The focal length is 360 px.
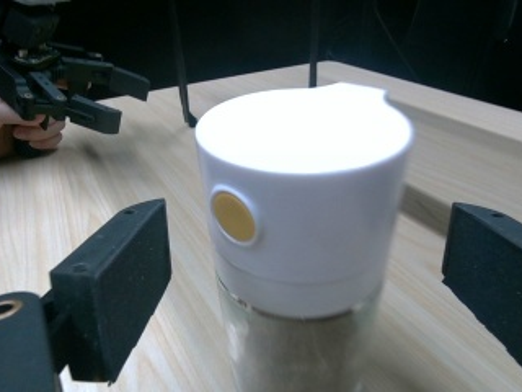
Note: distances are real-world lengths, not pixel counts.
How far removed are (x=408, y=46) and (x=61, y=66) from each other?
0.944 m

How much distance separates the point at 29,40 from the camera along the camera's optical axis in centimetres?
36.9

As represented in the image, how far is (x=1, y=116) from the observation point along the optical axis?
0.361 m

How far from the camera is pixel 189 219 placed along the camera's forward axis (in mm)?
293

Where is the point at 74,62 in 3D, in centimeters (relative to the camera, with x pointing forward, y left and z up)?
(40.6, 21.1, 15.0)

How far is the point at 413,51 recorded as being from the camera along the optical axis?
101.3cm

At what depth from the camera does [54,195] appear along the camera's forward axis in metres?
0.333

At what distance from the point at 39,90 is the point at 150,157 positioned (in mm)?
120

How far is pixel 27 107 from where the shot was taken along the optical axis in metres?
0.333

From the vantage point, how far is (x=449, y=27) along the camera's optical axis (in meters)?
0.944

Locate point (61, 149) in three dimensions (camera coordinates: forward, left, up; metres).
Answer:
(0.420, 0.233, 0.054)

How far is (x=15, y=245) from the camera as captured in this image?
0.273 m

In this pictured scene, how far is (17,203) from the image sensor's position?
32.3 cm

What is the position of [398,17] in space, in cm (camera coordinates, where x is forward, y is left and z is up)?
(97.4, -38.7, 50.0)

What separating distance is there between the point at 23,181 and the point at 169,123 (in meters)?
0.187
